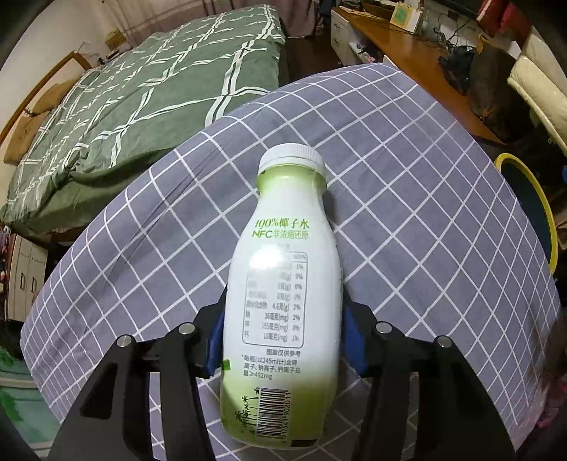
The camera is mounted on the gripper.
What's the distance from my viewpoint to the spot at pixel x=131, y=308, in m?
Answer:
0.127
Estimate the real-world distance between the spot at pixel x=131, y=308 and the spot at pixel x=112, y=297. In m, please.
Answer:
0.022
camera to the spot at pixel x=112, y=297 distance pls
In m, please.
Answer:
0.127
Tell me which of the spot at pixel x=424, y=161 and the spot at pixel x=229, y=290 sits nearer to the lens.
Answer:
spot at pixel x=229, y=290
Can you tell me which is farther away, the spot at pixel x=175, y=128 or the spot at pixel x=348, y=393?
Answer:
spot at pixel x=175, y=128
Depth to the spot at pixel x=214, y=309, please. In m, please.
Answer:
0.090
How far off is the spot at pixel x=424, y=161 from the spot at pixel x=175, y=128, in m?
Answer:
0.502
